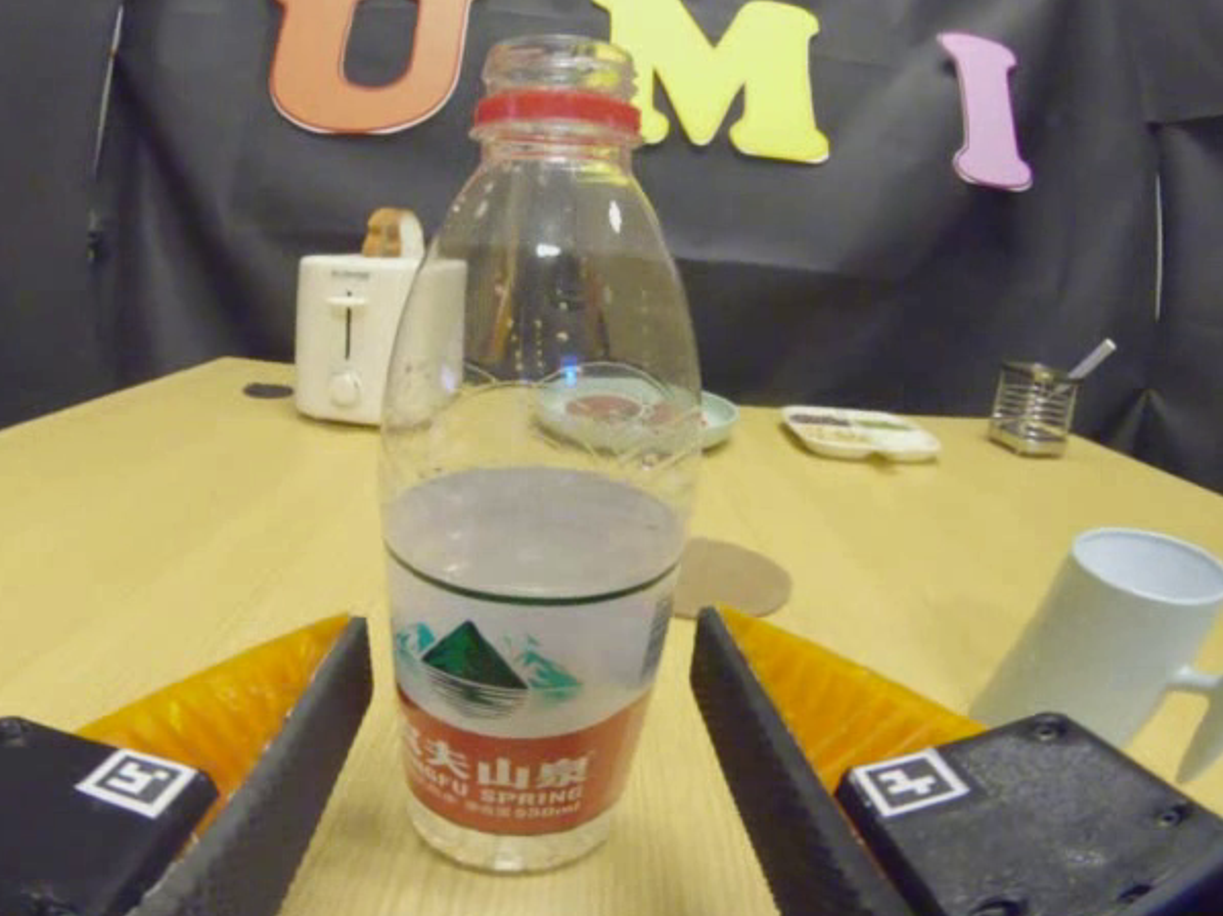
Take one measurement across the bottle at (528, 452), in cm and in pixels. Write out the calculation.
Actual span: about 6.0 cm
Endpoints: (381, 452), (700, 452)
Span in the image = 700 - 381 = 319 px
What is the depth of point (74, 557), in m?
0.27
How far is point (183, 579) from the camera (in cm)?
27.7
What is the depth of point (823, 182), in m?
0.84
